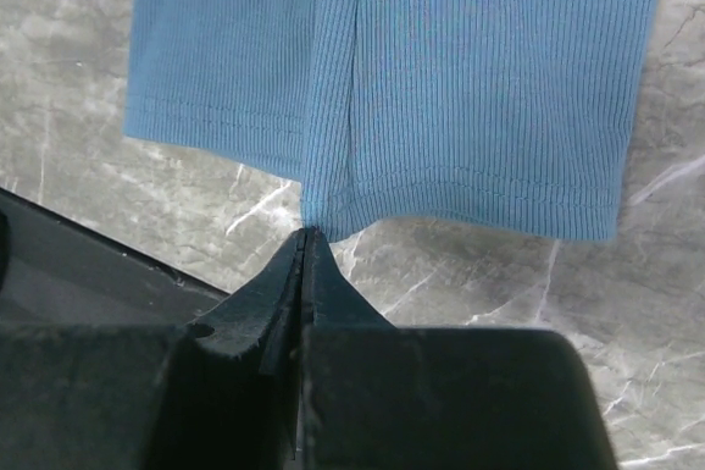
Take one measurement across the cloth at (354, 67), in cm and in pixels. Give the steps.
Physical span ≈ 18.4 cm
Opposite edges: (129, 67), (640, 67)
Span in pixels = 640 − 129 = 511 px
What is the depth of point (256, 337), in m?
0.070
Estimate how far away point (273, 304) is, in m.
0.089
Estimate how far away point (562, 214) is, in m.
0.154
